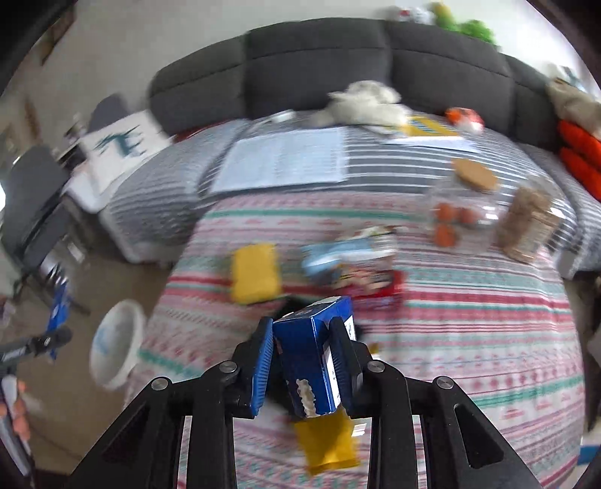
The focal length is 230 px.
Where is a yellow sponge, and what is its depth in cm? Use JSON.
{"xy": [255, 270], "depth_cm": 31.3}
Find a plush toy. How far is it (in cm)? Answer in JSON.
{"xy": [368, 102], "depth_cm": 49.6}
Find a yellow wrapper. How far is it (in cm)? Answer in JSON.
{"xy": [326, 440], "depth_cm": 16.8}
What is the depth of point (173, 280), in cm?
36.8
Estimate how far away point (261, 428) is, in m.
0.21
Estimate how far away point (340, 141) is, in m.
0.46
